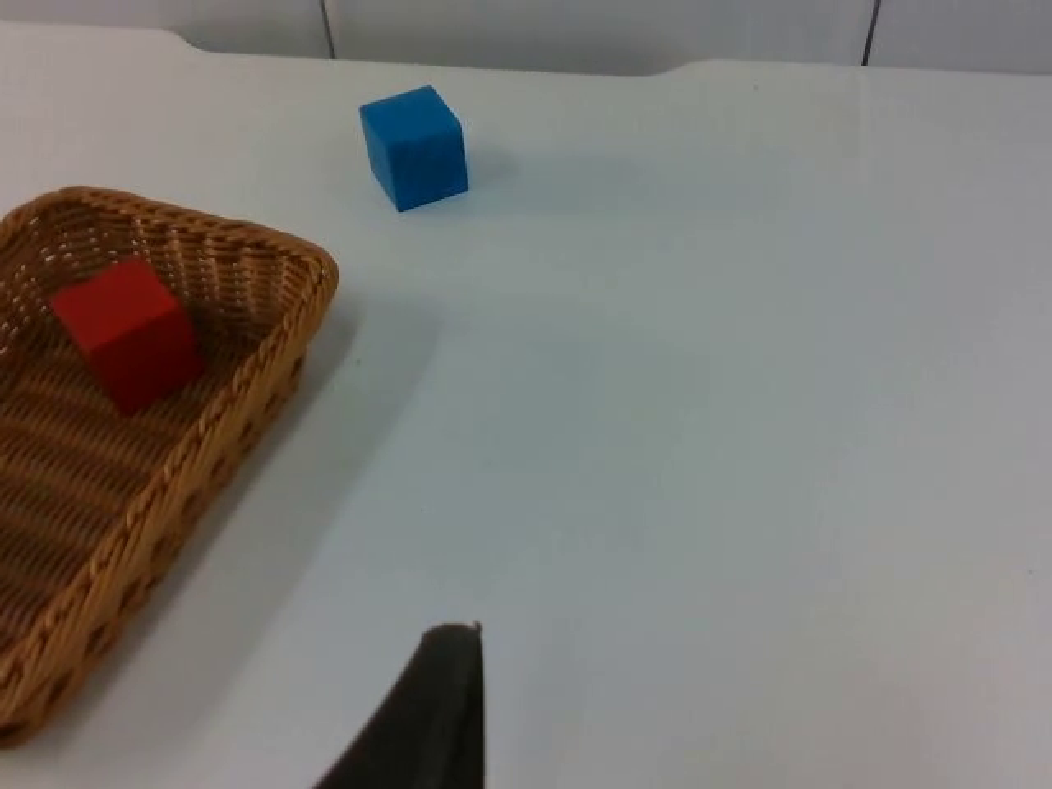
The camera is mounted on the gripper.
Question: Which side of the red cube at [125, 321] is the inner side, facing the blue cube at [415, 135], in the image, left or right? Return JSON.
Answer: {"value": "right"}

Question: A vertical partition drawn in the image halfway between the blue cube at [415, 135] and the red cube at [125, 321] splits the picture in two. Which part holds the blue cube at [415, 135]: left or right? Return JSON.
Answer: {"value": "right"}

